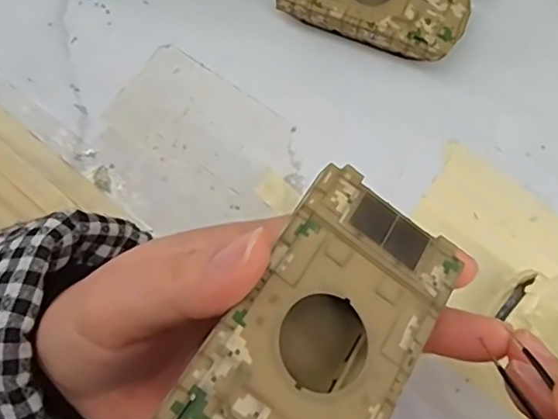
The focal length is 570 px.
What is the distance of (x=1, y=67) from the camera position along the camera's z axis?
12.35 inches

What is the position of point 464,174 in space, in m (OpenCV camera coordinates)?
(0.095, -0.019, 0.287)

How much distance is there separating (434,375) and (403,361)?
0.115 metres

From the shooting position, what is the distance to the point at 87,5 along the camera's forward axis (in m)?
0.320

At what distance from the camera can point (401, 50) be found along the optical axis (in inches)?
11.24

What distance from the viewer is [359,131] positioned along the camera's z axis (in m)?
0.295

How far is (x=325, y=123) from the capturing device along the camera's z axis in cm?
29.7

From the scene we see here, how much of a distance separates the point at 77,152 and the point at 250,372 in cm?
19.3

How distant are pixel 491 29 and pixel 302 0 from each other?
0.355ft

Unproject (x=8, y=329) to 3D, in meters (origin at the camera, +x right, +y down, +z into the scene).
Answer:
(-0.086, 0.037, 0.190)

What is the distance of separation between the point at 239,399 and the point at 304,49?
21.0 cm

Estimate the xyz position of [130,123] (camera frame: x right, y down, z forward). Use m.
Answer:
(-0.078, -0.047, 0.301)

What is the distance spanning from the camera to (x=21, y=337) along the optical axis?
191 millimetres

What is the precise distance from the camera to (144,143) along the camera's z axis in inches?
11.72

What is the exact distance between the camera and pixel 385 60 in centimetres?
30.2

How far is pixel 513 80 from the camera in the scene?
299 mm
